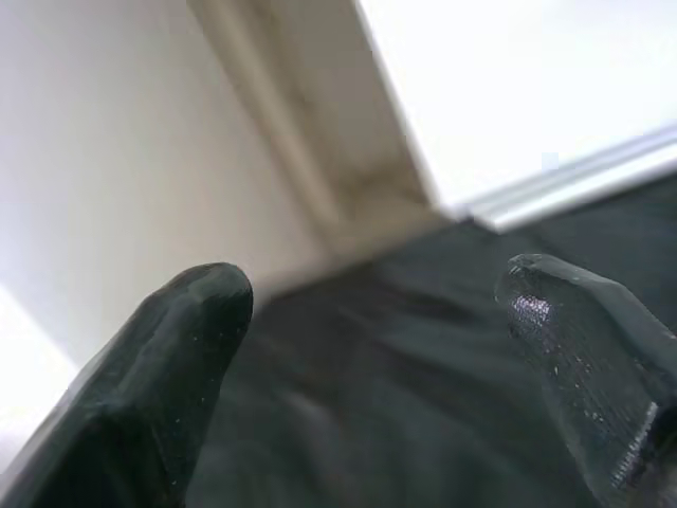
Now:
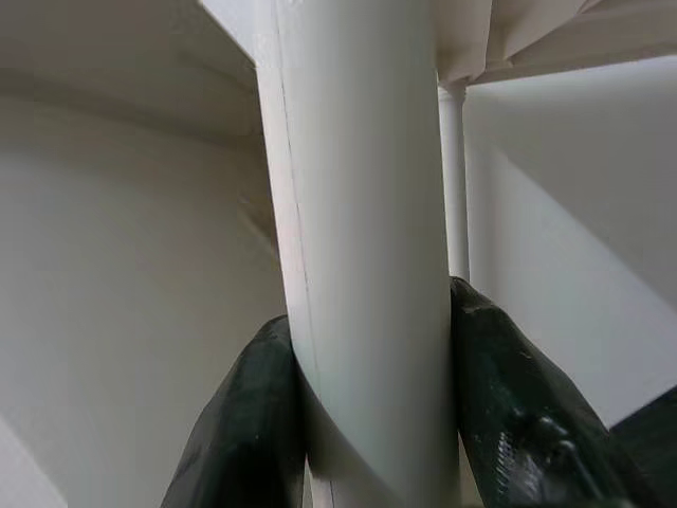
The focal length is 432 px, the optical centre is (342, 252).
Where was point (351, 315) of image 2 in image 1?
out of view
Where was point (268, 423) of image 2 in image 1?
on the gripper
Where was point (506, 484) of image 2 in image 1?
on the gripper
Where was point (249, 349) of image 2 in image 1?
on the gripper
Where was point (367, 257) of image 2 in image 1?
out of view
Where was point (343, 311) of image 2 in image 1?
out of view
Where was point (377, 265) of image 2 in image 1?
out of view
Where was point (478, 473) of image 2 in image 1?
on the gripper
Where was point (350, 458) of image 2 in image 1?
out of view
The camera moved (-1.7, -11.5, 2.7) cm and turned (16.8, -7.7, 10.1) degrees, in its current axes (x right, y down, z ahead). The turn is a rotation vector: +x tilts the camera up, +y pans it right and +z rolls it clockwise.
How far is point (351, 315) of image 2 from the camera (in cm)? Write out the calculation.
Same point in image 1: out of view, so can't triangulate
Depth by eye ≈ 6.9 cm
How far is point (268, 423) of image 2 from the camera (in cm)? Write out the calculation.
Same point in image 1: it moves with the camera, so can't triangulate
Depth by eye ≈ 6.1 cm
